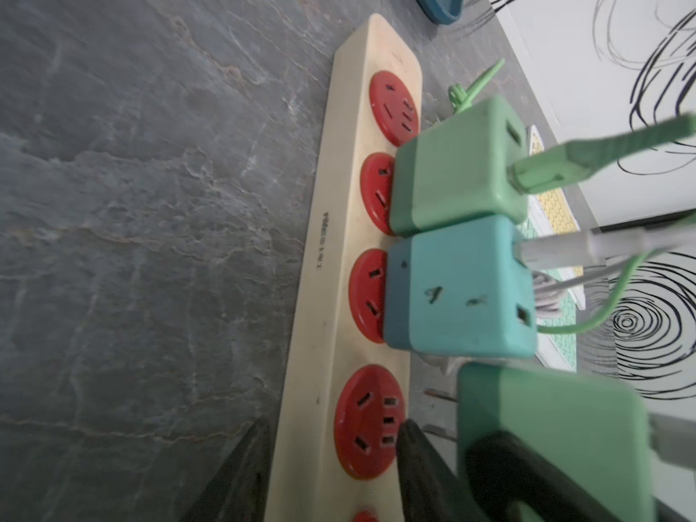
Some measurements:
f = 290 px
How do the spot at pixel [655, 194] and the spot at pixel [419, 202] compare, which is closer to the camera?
The spot at pixel [419, 202]
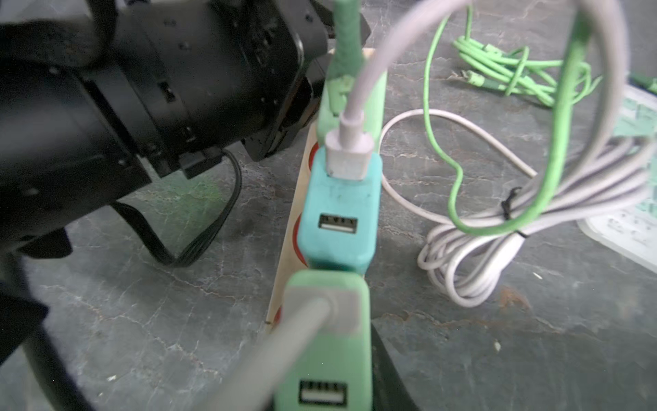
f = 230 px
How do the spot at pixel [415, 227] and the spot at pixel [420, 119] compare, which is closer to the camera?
The spot at pixel [415, 227]
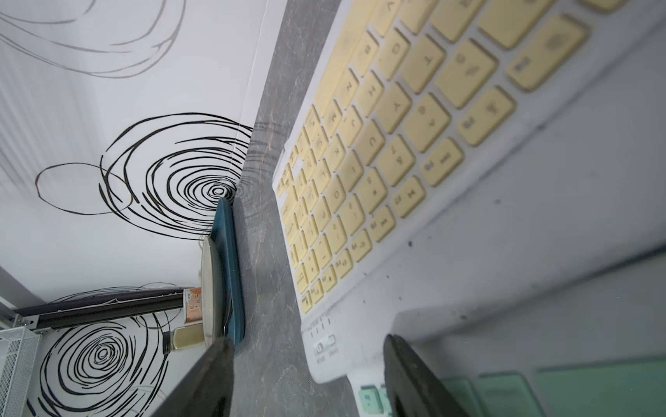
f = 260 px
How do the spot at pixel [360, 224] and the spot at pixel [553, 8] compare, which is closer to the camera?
The spot at pixel [553, 8]
